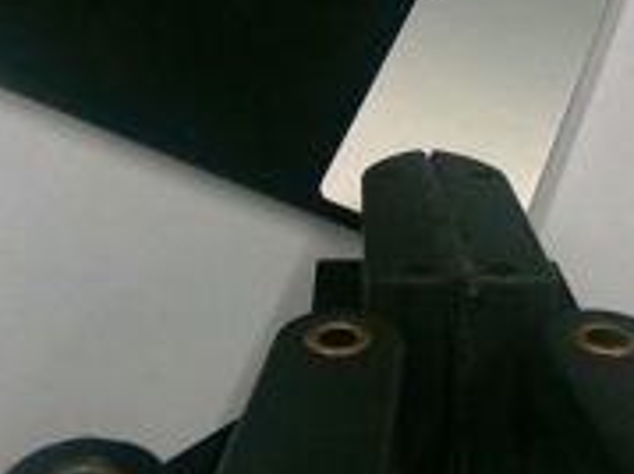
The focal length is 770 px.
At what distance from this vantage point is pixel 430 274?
79 mm

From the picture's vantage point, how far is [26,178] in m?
0.12

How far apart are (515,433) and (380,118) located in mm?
50

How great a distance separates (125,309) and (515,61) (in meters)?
0.07

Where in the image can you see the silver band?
(515, 26)

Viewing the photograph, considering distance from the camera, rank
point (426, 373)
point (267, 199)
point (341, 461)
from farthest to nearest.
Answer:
point (267, 199) > point (426, 373) > point (341, 461)

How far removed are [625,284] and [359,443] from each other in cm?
6.4

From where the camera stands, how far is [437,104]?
0.382 ft

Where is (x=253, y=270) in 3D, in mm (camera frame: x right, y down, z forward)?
(-9, 5, 110)

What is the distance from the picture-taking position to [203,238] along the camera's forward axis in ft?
0.37

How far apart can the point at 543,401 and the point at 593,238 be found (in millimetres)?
48

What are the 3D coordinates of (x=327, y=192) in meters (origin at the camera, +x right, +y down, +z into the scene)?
(0.002, -0.006, 0.111)

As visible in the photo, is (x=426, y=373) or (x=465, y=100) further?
(x=465, y=100)

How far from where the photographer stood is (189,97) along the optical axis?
0.12m

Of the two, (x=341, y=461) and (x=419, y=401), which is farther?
(x=419, y=401)

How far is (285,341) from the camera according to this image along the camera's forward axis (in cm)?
7.3

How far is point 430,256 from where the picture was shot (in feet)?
0.26

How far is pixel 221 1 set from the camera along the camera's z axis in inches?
4.99
